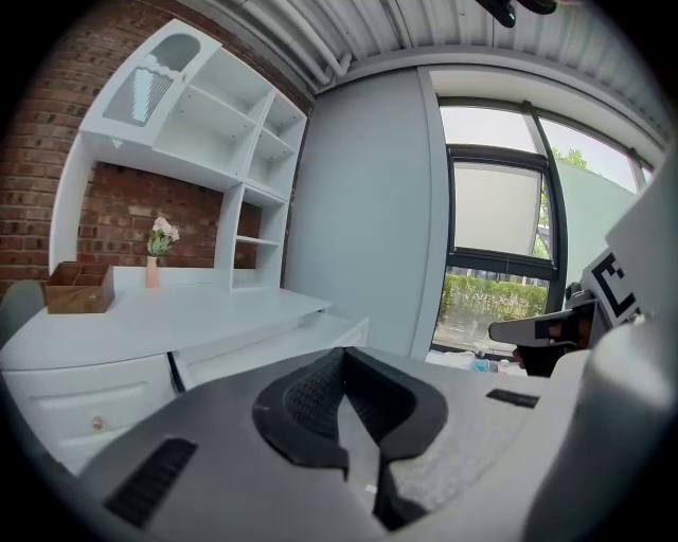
From where the camera stands, is the spot at pixel x=326, y=278 or the spot at pixel x=409, y=338 closer? Answer in JSON.
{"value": "spot at pixel x=409, y=338"}
How far away from the viewer does the spot at pixel x=346, y=123 sit? Measure in centimetres. Answer in JSON.
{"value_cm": 106.9}
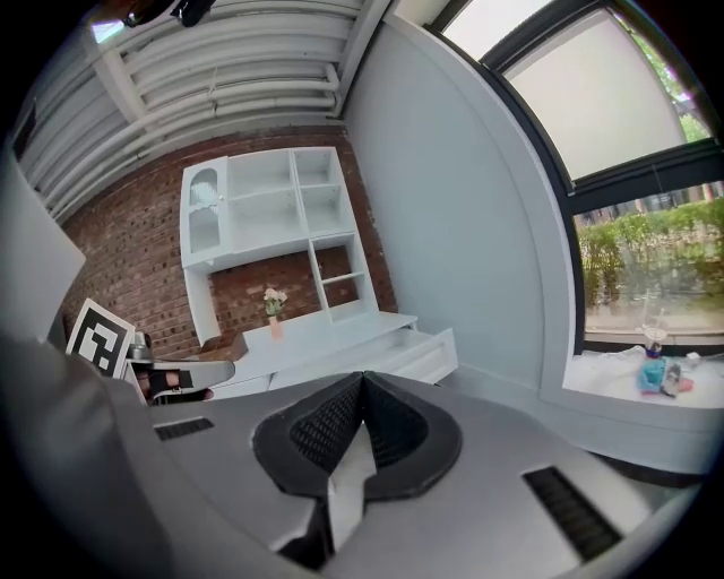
From where the camera stands, is the spot at pixel x=423, y=296 or the spot at pixel x=462, y=321 closer? Answer in JSON.
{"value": "spot at pixel x=462, y=321"}
How far away from the viewer does the spot at pixel x=282, y=405 sit? Measure in centimetres. Answer in JSON.
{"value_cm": 6.2}
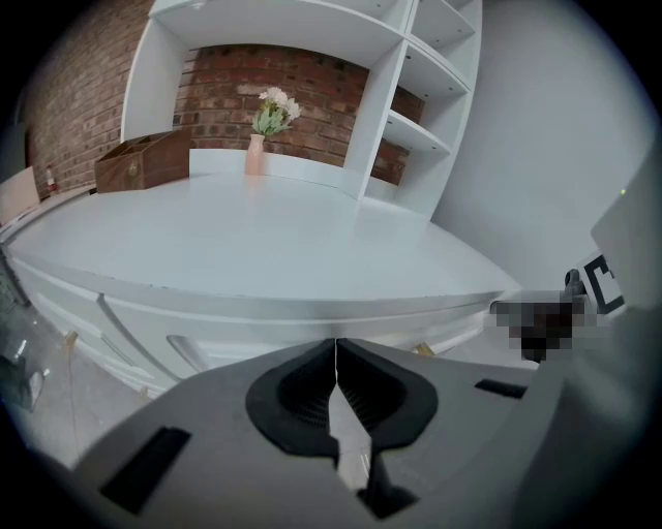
From where the camera stands, is the spot at pixel x=384, y=133 or the spot at pixel x=276, y=198 closer? Answer in JSON.
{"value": "spot at pixel x=276, y=198"}
How far away from the viewer does the spot at pixel x=429, y=278 sit? Measure in centimetres. Answer in JSON.
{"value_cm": 13.4}
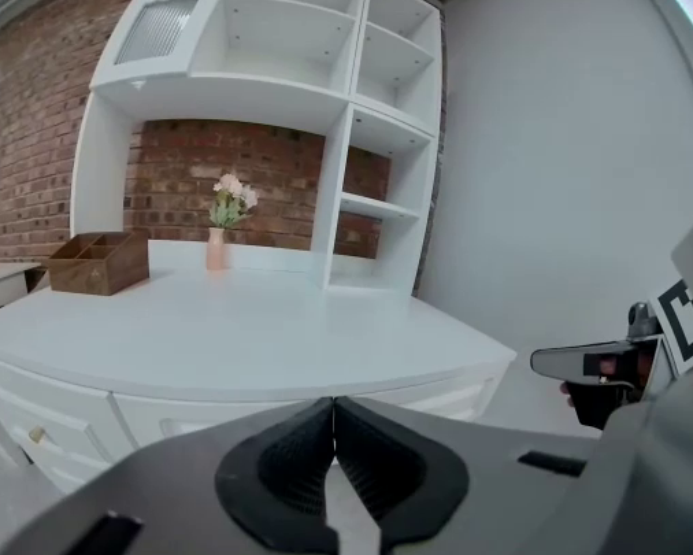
From where the camera stands, is the spot at pixel x=455, y=326 or the spot at pixel x=149, y=230 closer? Answer in JSON.
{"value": "spot at pixel x=455, y=326"}
How far away from the viewer does the spot at pixel x=482, y=240 sit? Measure in centimetres. Answer in JSON.
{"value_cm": 74.8}
